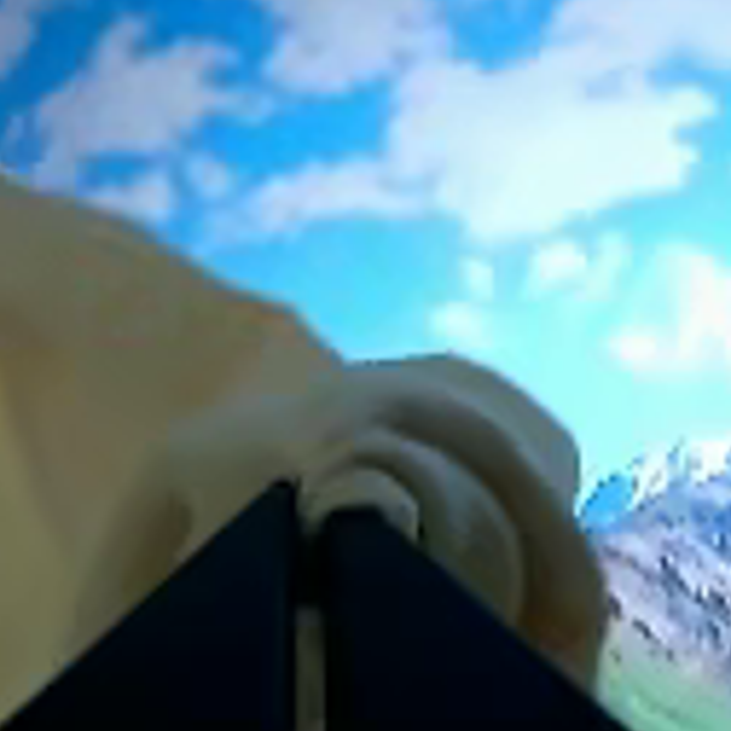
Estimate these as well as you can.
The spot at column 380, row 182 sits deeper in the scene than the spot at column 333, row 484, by 344 millimeters.
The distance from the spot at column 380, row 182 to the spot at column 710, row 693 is 211 millimeters.
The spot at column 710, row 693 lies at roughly 403 millimeters from the camera.
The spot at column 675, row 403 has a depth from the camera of 429 millimeters.
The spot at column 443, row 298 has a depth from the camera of 471 millimeters.
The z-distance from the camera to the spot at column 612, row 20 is 471 millimeters.
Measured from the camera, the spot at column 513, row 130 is 477 millimeters away.
